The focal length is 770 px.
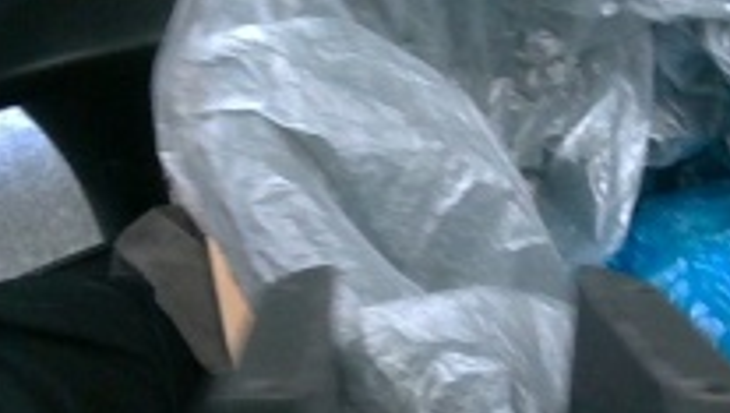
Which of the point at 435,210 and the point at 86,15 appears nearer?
the point at 435,210

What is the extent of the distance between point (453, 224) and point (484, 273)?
0.012 meters

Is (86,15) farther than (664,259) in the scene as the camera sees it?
Yes

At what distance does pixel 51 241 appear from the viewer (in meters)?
1.242

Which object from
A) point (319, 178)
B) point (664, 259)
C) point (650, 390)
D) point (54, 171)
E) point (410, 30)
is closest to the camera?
point (650, 390)

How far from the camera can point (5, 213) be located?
128.4 centimetres

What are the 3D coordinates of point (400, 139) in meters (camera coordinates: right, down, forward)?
(0.007, -0.012, 0.146)

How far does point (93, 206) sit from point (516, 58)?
443 millimetres

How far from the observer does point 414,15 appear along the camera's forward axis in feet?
0.768

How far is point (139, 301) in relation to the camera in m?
0.447

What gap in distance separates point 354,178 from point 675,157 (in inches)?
8.03

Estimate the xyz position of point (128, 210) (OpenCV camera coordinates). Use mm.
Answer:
(-183, 4, 605)

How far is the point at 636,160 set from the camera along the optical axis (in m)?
0.280

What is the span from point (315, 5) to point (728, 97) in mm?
188

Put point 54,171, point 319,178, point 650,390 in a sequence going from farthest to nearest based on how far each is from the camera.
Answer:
point 54,171
point 319,178
point 650,390

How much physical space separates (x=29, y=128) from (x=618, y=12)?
1.295 m

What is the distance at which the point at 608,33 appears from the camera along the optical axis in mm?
273

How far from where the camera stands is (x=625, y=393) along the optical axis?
0.077 m

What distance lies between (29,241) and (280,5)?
47.41 inches

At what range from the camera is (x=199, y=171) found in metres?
0.129

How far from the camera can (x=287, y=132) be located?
0.135m

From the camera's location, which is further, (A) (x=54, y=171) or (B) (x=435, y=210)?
(A) (x=54, y=171)

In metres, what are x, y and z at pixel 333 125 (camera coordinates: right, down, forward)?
(-0.006, -0.014, 0.141)
